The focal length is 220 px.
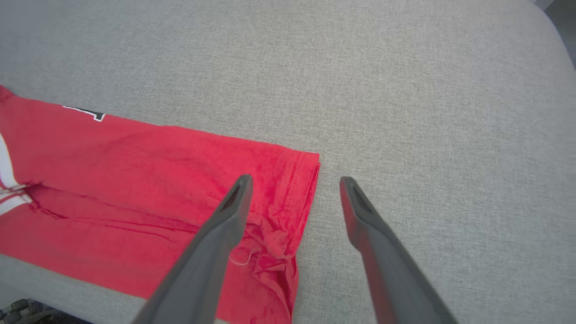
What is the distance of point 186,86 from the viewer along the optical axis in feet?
0.74

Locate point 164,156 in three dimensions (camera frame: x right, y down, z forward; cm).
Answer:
(-10.6, -0.4, 19.3)

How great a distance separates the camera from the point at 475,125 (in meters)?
0.20

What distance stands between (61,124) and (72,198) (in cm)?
8.3

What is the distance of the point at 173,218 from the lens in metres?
0.18

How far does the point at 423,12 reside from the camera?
9.88 inches

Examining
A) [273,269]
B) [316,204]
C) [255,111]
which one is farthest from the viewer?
[255,111]

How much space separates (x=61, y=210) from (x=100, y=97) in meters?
0.12

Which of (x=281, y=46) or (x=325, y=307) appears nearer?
(x=325, y=307)

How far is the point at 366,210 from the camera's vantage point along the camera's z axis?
0.08 m

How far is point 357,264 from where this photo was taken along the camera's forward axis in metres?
0.17

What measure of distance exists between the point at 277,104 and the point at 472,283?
0.715ft

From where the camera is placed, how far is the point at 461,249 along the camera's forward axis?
0.17m

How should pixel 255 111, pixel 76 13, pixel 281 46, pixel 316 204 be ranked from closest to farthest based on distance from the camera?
pixel 316 204 < pixel 255 111 < pixel 281 46 < pixel 76 13

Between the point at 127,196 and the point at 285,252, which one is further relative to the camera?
the point at 127,196

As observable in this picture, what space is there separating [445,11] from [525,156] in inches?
7.25

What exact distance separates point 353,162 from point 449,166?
0.08m

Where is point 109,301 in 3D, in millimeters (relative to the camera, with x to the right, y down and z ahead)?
(-149, 119, 179)

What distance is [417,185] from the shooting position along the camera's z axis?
0.18 meters

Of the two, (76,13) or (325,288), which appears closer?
(325,288)

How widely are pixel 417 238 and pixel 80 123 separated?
33.1 centimetres

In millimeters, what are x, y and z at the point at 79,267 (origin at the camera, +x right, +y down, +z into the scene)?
(-177, 91, 181)

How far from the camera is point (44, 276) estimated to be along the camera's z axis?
0.624 feet
